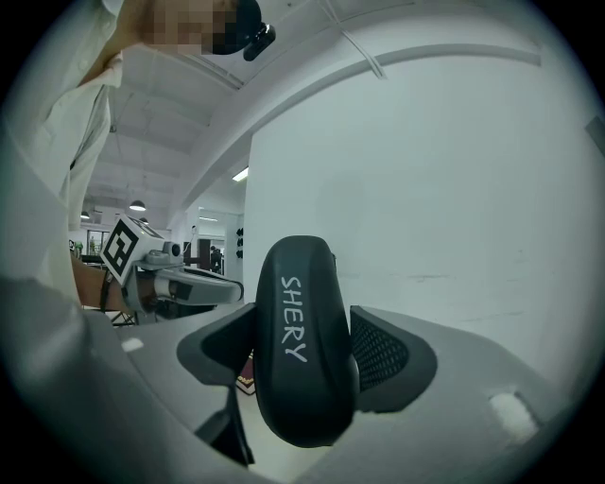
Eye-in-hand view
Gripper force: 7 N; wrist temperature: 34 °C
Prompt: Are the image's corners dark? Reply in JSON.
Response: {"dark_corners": true}

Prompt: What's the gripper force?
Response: 7 N

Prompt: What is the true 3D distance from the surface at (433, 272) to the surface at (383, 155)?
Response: 0.443 m

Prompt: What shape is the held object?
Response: It is a rounded, elongated oval.

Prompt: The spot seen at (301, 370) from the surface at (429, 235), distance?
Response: 0.504 m

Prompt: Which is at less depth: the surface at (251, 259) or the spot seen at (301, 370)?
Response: the spot seen at (301, 370)

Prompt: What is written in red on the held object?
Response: The writing is white, reading "SHERY".

